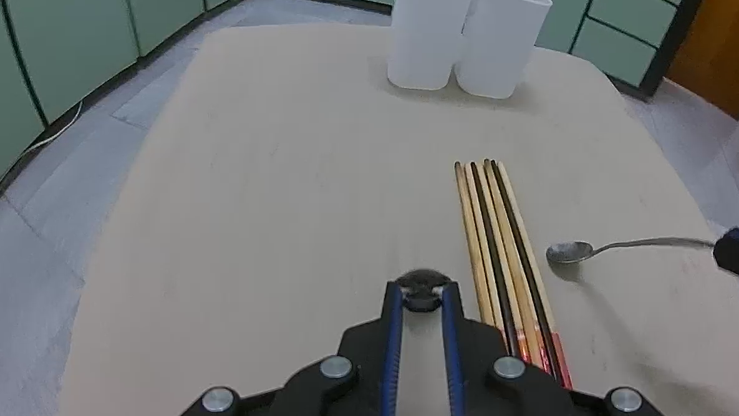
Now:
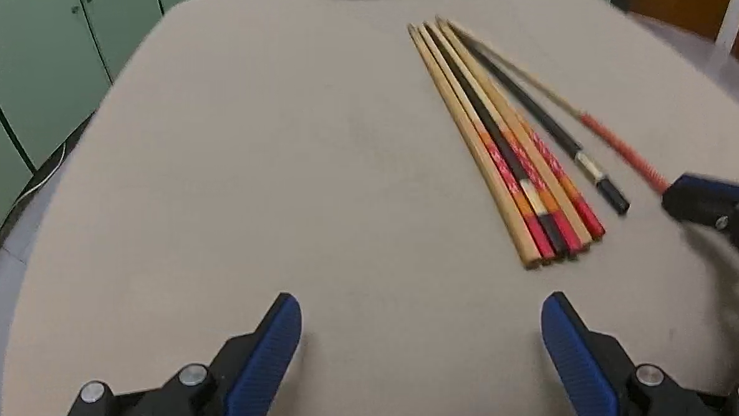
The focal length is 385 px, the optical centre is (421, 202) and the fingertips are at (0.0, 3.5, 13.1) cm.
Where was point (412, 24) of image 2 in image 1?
[460, 162]
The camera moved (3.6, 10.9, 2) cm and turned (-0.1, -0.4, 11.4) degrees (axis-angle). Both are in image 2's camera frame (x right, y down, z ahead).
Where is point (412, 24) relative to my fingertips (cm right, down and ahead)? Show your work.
Match in image 1: (460, 162)
Lens distortion: too large to triangulate
Depth ≈ 30.9 cm
Right of the camera ≈ -0.8 cm
Down from the camera ≈ -15.5 cm
From the fingertips = (right, down, depth) − fingertips = (-0.8, -15.5, 30.9) − (0.0, 3.5, 13.1) = (-0.8, -19.0, 17.8) cm
Would the fingertips close on that exact spot? no
